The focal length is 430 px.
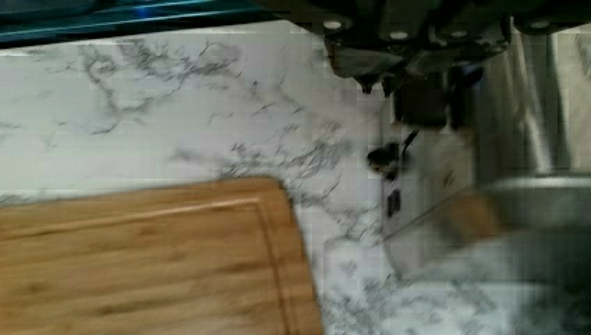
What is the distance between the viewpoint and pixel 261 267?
32.0 cm

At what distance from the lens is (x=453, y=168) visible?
216mm

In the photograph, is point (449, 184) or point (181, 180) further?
point (181, 180)

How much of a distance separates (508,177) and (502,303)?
19.6 centimetres

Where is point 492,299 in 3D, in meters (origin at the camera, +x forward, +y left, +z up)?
(0.341, -0.151, -0.108)

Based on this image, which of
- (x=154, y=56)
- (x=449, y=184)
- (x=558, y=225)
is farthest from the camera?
(x=154, y=56)

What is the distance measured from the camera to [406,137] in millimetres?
294

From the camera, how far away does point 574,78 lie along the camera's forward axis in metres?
0.187

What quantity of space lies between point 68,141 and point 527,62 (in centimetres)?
34.3

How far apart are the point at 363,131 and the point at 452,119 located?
0.166 metres

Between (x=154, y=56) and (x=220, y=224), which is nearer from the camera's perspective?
(x=220, y=224)

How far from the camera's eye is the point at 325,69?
1.320 feet

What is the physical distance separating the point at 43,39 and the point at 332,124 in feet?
0.906

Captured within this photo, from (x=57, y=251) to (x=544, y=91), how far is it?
32.4 centimetres

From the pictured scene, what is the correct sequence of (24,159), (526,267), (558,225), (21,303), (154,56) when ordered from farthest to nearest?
(154,56) > (24,159) > (21,303) > (526,267) > (558,225)

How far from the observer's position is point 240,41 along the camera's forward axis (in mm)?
406

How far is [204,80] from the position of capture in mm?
391

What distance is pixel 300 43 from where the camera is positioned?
0.409 m

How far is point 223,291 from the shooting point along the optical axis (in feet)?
1.023

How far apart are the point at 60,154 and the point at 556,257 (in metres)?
0.366

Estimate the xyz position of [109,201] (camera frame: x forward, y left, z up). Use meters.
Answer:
(0.329, 0.147, -0.030)

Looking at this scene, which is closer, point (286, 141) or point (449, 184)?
point (449, 184)

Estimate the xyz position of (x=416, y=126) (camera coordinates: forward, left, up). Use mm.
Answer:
(218, -58, 19)
